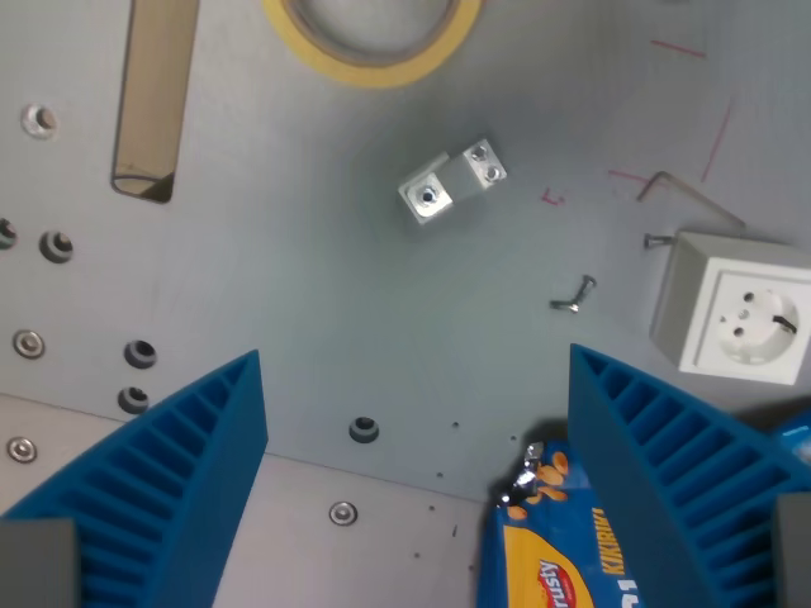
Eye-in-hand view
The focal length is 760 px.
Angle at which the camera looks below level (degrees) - 69°
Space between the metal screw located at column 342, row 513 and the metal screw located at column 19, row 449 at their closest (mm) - 183 millimetres
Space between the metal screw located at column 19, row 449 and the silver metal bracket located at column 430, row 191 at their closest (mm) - 277 millimetres
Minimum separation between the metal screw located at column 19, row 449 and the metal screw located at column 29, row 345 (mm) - 54 millimetres
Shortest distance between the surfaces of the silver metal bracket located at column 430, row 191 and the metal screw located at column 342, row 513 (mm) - 194 millimetres
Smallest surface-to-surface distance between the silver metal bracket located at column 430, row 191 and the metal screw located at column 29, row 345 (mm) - 228 millimetres
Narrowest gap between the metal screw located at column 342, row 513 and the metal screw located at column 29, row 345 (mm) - 195 millimetres
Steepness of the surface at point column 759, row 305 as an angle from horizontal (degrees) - 5°
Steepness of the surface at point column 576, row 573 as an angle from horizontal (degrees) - 3°
